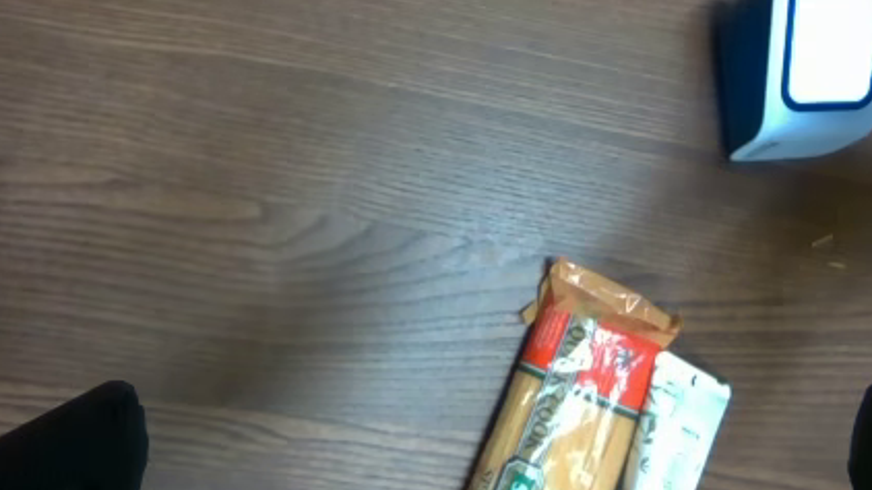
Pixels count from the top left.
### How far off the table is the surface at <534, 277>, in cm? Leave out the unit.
0.0

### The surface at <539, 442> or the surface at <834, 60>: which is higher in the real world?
surface at <834, 60>

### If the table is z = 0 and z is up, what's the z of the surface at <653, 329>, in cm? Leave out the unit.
2.8

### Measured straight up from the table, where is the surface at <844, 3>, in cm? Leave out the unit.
8.6

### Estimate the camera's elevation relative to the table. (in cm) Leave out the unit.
43.5

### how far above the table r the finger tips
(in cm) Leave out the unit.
33.8

